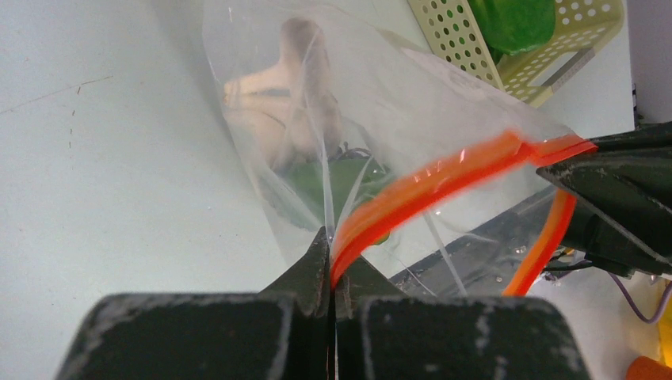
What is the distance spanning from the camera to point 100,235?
0.303 metres

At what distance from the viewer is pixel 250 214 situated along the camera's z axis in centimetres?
35.3

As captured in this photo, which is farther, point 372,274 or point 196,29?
point 196,29

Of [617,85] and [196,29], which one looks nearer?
[196,29]

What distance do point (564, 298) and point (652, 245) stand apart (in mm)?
465

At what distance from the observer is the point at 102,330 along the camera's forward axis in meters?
0.032

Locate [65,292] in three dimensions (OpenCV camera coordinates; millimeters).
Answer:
(-242, 90, 298)

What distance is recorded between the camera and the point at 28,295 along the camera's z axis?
28.8 cm

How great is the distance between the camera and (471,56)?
369 mm

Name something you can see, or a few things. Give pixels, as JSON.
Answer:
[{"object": "crinkly bag", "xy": [380, 87]}]

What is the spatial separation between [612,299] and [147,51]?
32.98 inches

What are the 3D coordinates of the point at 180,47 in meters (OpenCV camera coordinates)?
(-0.142, -0.129, 0.305)

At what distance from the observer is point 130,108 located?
0.974 feet

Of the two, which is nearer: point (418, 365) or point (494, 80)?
point (418, 365)

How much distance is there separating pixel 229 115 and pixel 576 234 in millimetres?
483

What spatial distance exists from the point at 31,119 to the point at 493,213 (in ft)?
1.734

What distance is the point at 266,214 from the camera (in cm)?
36.0

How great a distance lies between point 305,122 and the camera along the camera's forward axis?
36.0 centimetres
